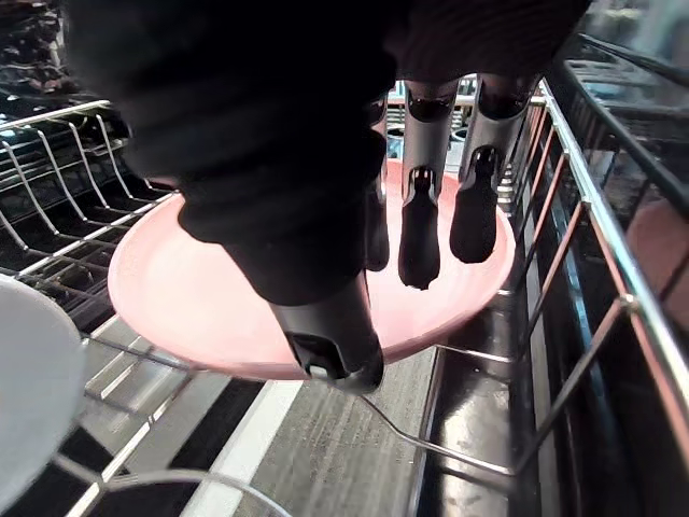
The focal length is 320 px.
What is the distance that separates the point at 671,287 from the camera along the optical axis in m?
0.11

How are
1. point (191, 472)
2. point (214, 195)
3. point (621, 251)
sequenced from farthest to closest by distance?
point (191, 472), point (621, 251), point (214, 195)

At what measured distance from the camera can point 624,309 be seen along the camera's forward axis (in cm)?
7.9

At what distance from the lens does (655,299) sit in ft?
0.25

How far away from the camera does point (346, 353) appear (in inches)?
2.88

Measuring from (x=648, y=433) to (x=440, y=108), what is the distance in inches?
4.20

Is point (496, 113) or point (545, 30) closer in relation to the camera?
point (545, 30)

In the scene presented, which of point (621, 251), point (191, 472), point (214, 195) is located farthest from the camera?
point (191, 472)

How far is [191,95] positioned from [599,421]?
0.13 meters

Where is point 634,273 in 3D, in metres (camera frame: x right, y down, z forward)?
(0.073, 0.000, 0.080)

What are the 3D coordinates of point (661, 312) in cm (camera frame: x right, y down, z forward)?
(7.3, 0.9, 7.3)

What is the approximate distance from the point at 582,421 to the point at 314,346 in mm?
94

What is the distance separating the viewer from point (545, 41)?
0.06m

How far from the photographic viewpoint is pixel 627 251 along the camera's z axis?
0.09 m

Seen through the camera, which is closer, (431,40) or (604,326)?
(431,40)

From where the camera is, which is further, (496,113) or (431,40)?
(496,113)

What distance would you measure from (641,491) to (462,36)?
116 millimetres

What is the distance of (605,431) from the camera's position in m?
0.10

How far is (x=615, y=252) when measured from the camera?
88 mm

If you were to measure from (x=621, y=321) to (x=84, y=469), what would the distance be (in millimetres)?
220

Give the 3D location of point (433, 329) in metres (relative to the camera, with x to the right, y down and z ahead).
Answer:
(0.036, 0.021, 0.122)

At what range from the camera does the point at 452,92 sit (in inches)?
3.96
